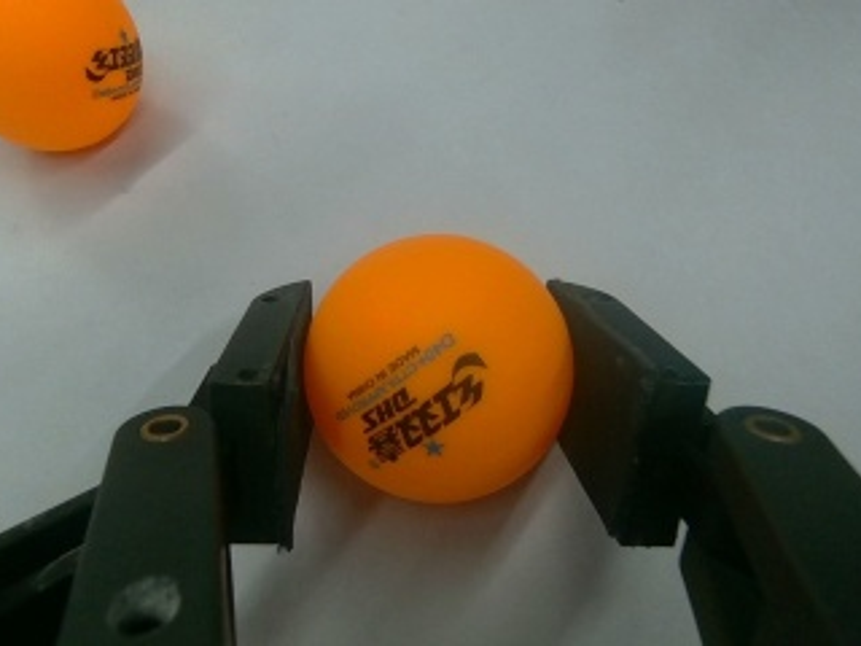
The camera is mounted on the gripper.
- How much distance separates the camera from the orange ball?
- The distance from the camera to the orange ball is 6.2 centimeters.
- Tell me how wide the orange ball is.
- The real-world width of the orange ball is close to 3.3 centimeters.
